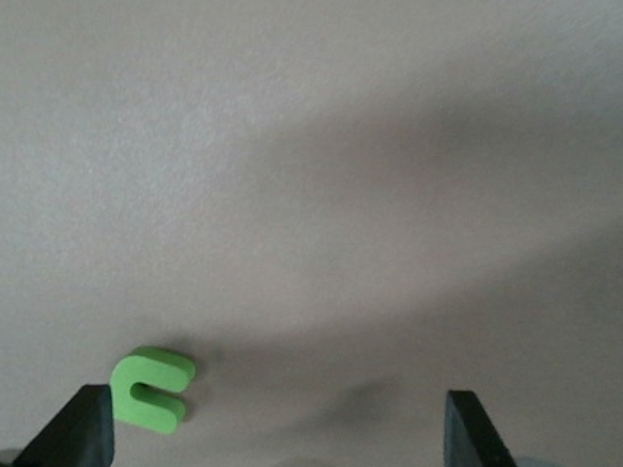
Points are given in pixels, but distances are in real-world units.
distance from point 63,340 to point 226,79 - 10.2 centimetres
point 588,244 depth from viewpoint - 16.9 centimetres
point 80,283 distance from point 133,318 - 2.1 centimetres
